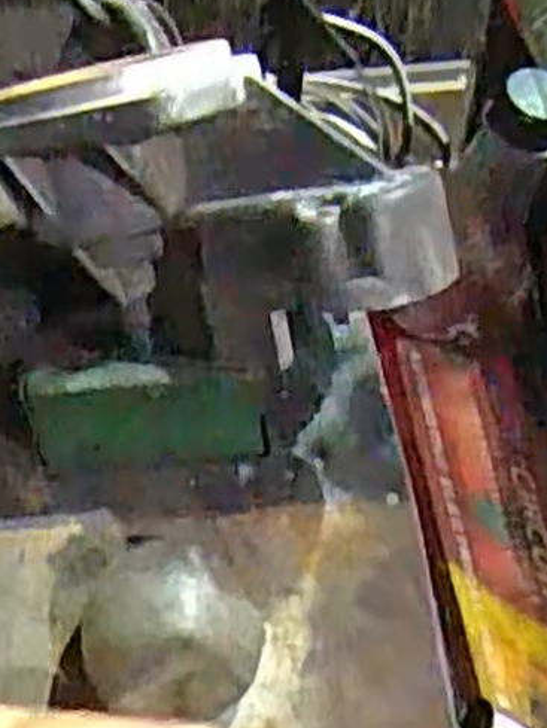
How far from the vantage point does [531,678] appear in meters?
0.44

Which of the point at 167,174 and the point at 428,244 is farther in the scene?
the point at 167,174

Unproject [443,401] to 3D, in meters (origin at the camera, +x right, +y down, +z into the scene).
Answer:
(0.072, 0.015, 0.509)

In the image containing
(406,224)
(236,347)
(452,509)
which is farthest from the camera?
(452,509)

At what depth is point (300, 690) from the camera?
0.40 m

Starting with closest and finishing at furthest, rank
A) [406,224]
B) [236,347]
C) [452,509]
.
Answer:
[406,224] < [236,347] < [452,509]

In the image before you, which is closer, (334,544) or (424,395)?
(334,544)

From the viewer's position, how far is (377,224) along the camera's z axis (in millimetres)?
331

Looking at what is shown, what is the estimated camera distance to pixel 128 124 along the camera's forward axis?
35.2 cm

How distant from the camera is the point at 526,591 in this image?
470mm

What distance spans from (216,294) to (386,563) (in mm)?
109

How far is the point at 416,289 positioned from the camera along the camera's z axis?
13.30 inches

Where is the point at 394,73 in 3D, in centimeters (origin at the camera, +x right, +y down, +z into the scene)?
(7.1, -17.2, 67.6)

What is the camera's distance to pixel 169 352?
0.41 m

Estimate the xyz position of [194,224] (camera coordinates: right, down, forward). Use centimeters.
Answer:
(-2.6, -4.7, 38.1)

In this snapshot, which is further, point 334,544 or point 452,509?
point 452,509

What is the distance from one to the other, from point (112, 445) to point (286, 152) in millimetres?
132

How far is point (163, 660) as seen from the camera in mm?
365

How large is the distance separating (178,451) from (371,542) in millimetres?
76

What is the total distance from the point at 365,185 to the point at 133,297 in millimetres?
105

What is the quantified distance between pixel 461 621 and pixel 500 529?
0.06m

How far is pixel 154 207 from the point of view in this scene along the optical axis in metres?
0.38

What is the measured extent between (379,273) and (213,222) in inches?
2.72
